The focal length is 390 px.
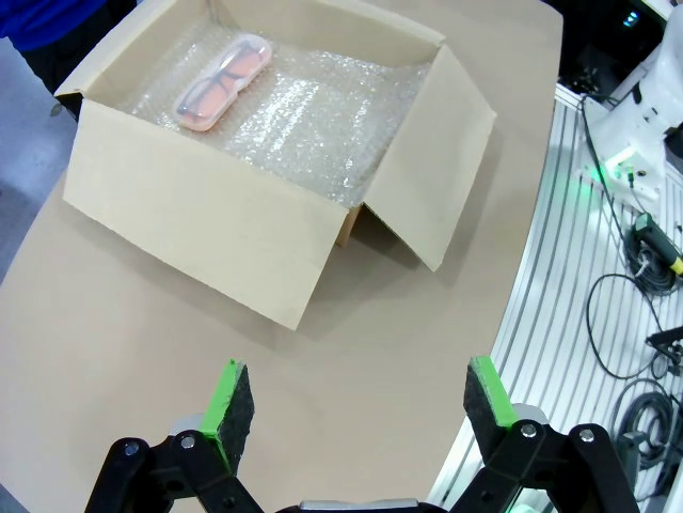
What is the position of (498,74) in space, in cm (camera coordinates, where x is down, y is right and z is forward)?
(-29.9, 25.1, 53.1)

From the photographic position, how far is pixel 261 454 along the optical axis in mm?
358

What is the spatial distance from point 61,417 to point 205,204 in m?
0.307

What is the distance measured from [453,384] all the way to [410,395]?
0.050 metres

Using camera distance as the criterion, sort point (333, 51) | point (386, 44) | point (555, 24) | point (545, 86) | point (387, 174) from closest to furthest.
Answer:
point (387, 174) < point (386, 44) < point (333, 51) < point (545, 86) < point (555, 24)

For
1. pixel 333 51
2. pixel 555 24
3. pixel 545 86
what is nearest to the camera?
pixel 333 51

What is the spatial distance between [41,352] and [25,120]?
6.278ft

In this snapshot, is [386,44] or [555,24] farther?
[555,24]

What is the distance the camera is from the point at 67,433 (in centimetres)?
33.6

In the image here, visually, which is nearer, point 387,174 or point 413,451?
point 387,174

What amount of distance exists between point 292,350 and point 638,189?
30.37 inches

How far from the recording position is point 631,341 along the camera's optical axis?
22.74 inches

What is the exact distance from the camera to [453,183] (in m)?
0.400

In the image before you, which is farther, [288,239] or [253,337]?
[253,337]

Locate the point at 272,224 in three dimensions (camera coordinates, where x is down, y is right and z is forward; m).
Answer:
(-0.034, -0.062, 0.346)

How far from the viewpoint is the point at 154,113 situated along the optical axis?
0.444 metres

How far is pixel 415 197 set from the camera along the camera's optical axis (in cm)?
36.5

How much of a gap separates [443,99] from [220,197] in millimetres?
258

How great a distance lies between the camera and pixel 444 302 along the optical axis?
1.378 feet

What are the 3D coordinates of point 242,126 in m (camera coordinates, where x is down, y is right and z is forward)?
(-0.168, -0.122, 0.450)

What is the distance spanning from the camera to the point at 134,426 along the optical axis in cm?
35.0

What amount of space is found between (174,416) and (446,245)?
1.116 feet

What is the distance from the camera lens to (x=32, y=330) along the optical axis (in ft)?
1.192
